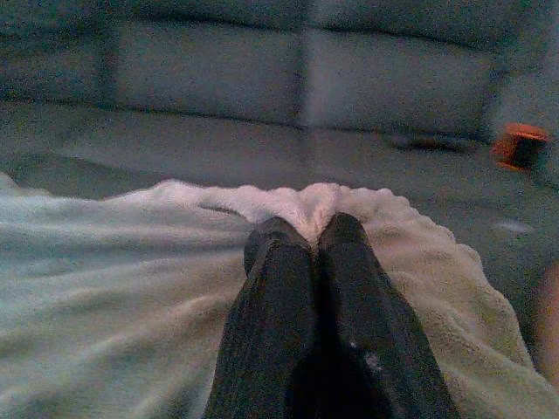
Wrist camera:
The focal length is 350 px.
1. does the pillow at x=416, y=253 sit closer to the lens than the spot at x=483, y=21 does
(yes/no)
Yes
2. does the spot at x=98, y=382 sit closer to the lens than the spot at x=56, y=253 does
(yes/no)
Yes
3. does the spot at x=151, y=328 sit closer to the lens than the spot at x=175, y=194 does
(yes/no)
Yes
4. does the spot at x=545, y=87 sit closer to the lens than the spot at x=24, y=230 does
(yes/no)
No
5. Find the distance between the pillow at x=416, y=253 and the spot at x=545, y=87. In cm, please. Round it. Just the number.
110
